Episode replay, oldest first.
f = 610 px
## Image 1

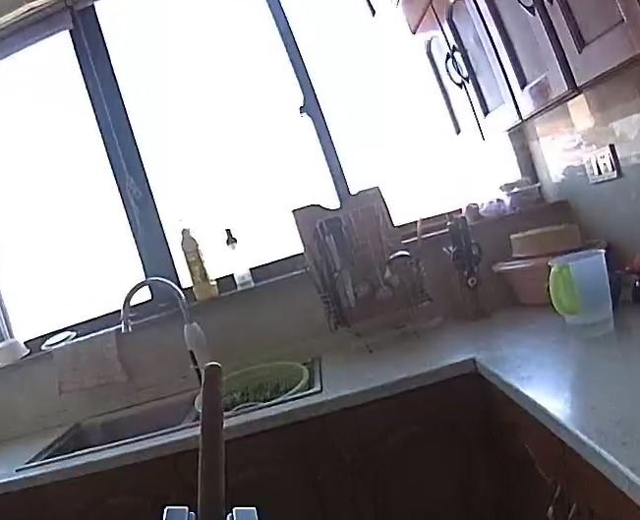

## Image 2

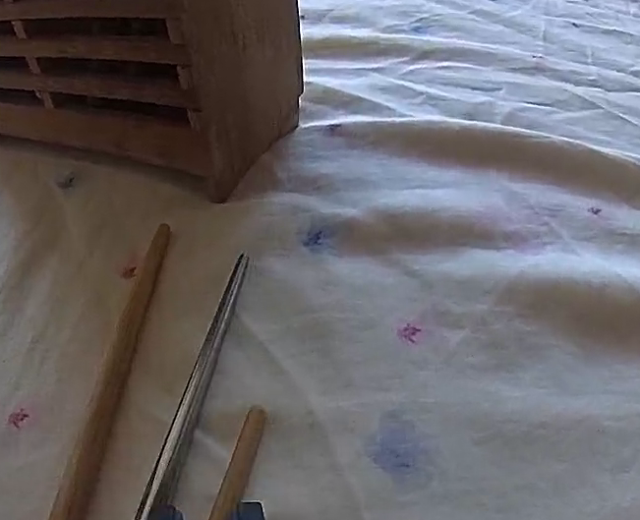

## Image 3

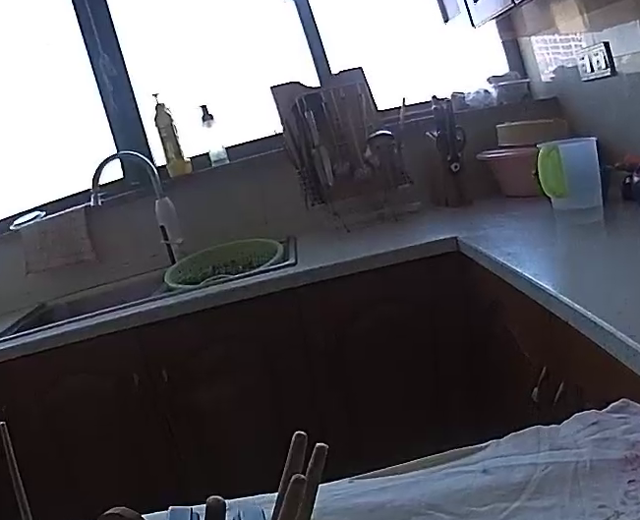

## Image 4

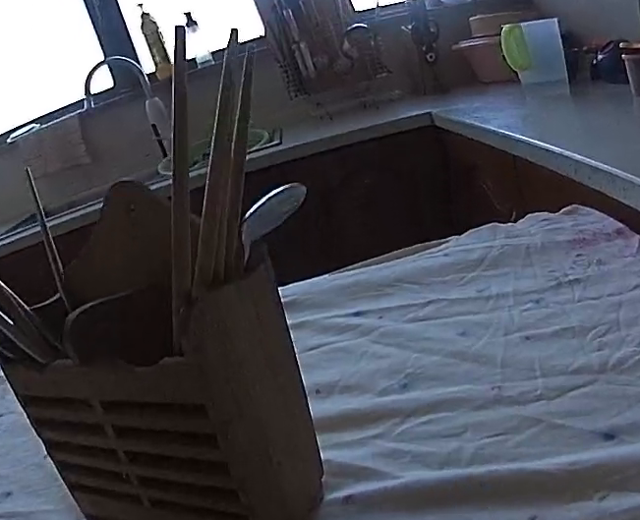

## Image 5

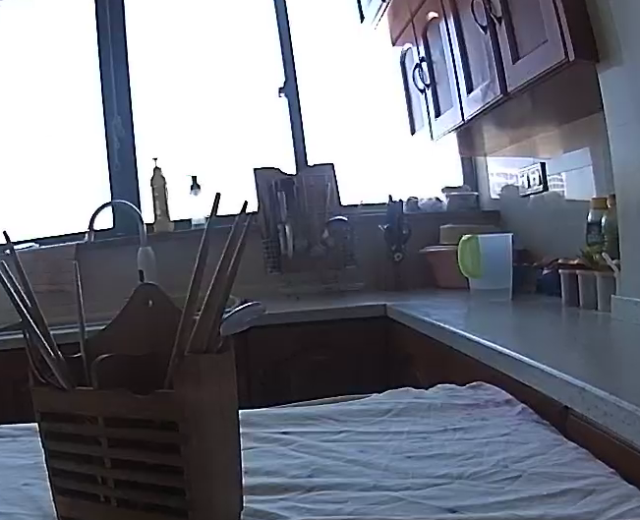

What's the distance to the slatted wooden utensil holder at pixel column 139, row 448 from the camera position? 1.3 ft
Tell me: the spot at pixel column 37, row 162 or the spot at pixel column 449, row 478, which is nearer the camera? the spot at pixel column 449, row 478
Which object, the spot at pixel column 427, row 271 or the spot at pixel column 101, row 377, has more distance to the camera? the spot at pixel column 427, row 271
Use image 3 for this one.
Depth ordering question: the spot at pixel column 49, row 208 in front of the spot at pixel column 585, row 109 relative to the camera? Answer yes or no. no
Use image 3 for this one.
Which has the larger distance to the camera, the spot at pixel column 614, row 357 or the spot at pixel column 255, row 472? the spot at pixel column 255, row 472
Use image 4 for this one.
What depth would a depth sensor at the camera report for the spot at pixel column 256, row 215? 0.9 ft
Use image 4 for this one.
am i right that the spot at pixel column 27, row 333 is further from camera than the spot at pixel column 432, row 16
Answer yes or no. no
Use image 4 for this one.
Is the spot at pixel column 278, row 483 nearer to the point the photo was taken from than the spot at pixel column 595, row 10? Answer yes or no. yes
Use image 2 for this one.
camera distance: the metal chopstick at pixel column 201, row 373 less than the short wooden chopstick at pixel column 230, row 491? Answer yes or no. no
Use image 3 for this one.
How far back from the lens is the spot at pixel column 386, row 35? 6.3 ft
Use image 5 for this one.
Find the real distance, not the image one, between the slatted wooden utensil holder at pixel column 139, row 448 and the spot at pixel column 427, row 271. 5.4 ft
